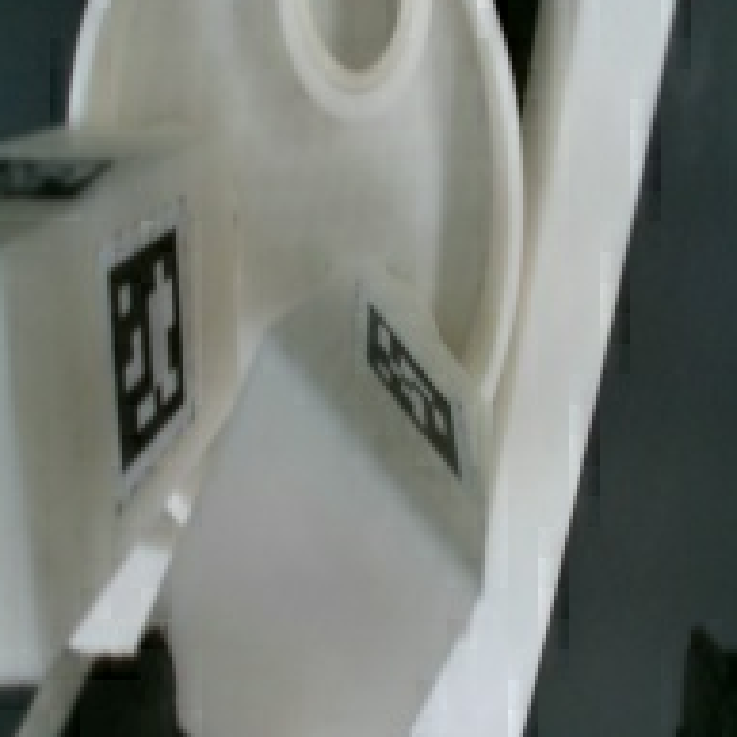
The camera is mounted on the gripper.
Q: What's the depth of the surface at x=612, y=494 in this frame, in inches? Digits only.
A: 7.2
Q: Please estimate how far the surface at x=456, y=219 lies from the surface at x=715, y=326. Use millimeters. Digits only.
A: 82
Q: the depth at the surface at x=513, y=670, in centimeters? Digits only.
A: 15.9
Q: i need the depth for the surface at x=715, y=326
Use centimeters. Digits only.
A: 17.2
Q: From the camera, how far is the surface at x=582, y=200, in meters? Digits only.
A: 0.134
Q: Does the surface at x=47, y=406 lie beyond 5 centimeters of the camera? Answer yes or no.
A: yes
